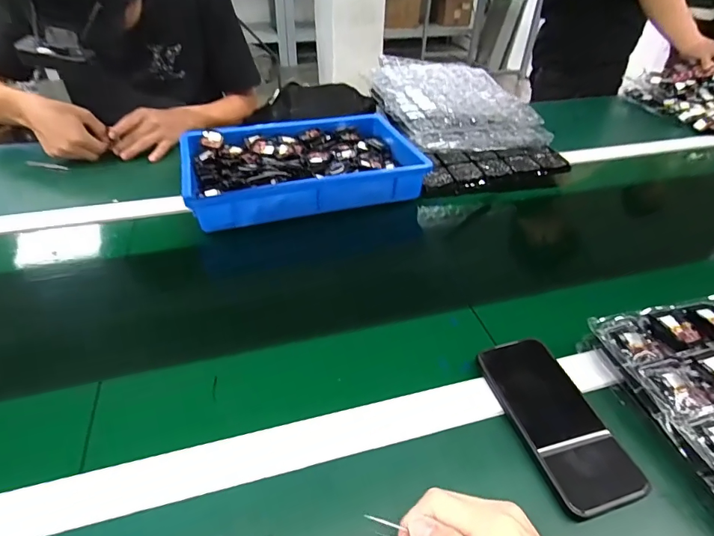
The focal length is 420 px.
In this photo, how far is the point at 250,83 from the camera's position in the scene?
995mm

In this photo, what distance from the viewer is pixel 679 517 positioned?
1.084 feet

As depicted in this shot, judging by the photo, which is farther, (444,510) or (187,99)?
(187,99)

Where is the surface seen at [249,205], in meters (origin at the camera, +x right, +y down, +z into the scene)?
(-0.153, -0.089, 0.606)

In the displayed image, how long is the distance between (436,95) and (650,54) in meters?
0.848

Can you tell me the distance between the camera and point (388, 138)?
810 millimetres

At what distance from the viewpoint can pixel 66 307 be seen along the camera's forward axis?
1160 mm

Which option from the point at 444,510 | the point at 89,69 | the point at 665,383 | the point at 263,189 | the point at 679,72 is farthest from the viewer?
the point at 679,72

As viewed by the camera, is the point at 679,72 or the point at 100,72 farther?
the point at 679,72

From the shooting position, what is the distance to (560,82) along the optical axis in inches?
54.66

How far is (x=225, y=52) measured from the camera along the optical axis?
0.935 meters

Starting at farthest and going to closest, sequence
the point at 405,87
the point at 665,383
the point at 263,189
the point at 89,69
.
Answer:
the point at 89,69
the point at 405,87
the point at 263,189
the point at 665,383

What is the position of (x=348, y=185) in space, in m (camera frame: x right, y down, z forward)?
(-0.013, -0.125, 0.641)

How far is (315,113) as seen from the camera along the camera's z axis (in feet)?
2.650

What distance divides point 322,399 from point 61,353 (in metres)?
1.000

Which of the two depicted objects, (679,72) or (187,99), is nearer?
(187,99)

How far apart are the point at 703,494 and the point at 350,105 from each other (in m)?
0.767

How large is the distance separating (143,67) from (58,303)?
2.217 feet

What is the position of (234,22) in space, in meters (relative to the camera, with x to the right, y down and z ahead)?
(-0.261, -0.523, 0.905)

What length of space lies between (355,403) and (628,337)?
30.0cm

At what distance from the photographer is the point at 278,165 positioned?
2.151 ft

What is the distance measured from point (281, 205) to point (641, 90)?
1099 millimetres

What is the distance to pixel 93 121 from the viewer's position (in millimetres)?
769
